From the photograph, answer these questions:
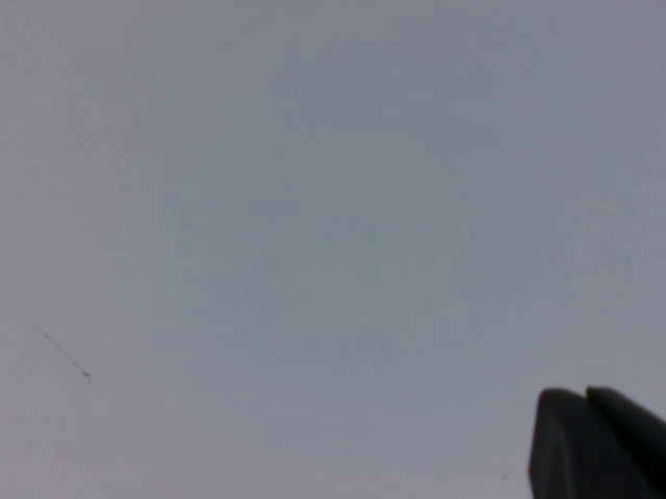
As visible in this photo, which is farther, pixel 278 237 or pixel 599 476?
pixel 278 237

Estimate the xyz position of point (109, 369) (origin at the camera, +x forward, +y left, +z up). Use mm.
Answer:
(575, 200, -97)

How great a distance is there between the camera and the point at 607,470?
85 mm

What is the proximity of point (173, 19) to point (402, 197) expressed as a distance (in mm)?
226

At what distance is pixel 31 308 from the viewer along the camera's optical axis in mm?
563

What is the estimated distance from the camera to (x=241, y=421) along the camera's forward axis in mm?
577

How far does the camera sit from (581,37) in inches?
18.51

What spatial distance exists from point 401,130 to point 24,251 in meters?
0.339

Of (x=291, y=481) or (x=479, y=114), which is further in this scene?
(x=291, y=481)

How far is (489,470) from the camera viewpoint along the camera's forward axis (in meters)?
0.559

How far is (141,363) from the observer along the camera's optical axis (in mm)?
573

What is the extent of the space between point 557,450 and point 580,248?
43.8 cm

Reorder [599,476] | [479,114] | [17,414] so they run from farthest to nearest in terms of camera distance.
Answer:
[17,414]
[479,114]
[599,476]

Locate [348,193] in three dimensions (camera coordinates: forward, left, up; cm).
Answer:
(51.6, -1.4, 5.7)

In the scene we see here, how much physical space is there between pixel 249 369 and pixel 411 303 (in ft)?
0.515

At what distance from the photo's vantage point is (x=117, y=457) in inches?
23.24

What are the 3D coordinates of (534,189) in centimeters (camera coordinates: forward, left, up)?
(49.9, -16.0, 5.8)

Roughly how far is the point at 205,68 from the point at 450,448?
382mm

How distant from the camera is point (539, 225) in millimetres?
505

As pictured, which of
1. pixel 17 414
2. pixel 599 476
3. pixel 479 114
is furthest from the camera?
pixel 17 414

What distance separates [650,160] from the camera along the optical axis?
0.485m

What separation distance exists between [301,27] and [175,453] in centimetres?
39.1
